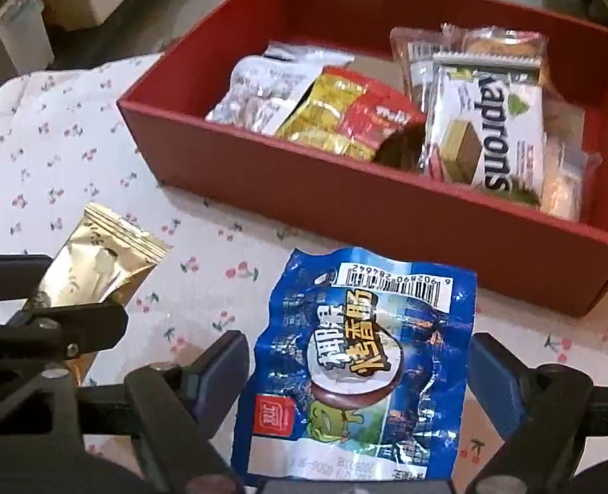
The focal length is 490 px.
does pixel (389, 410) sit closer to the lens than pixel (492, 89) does Yes.
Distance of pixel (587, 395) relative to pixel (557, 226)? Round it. Best guess: 12 cm.
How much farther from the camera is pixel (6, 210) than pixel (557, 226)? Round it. I'd say 15 cm.
